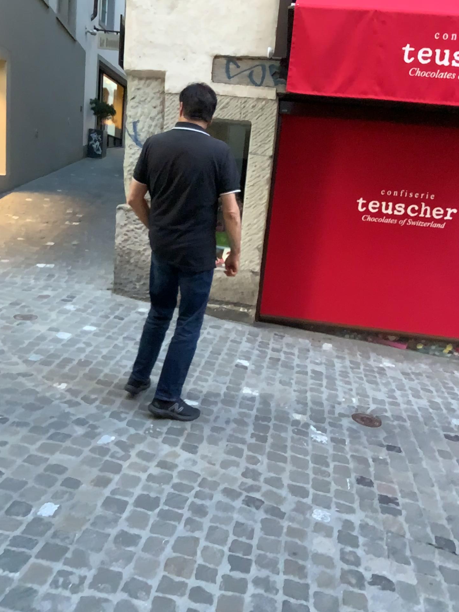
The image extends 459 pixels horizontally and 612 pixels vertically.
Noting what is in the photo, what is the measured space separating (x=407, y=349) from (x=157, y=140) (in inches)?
123

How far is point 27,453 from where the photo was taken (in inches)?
89.2

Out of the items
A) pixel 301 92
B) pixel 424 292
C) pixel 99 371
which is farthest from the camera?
pixel 424 292

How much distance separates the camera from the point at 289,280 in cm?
476

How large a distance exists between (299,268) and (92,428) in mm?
2713

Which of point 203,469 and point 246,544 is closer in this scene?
point 246,544

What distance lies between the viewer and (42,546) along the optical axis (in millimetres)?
1732

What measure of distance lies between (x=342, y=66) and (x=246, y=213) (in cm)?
150

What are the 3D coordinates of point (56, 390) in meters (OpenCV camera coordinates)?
(-0.97, 0.48, 2.91)

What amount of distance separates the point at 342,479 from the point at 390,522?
32 cm

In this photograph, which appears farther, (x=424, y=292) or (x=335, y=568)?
(x=424, y=292)

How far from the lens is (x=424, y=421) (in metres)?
3.30

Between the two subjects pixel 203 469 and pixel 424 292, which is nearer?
pixel 203 469

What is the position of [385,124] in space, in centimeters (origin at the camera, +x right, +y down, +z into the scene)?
(132, -154, 434)

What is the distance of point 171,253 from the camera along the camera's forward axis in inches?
103

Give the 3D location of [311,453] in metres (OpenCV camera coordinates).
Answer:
(0.42, 0.76, 2.69)

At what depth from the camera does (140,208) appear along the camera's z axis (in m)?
2.71

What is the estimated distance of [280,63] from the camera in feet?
13.6

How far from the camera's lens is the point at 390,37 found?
133 inches

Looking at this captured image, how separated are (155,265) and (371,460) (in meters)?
1.54

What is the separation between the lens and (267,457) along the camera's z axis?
257 centimetres

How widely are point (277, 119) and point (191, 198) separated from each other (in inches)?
87.7

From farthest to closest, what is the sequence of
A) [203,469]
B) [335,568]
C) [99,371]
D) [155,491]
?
[99,371], [203,469], [155,491], [335,568]
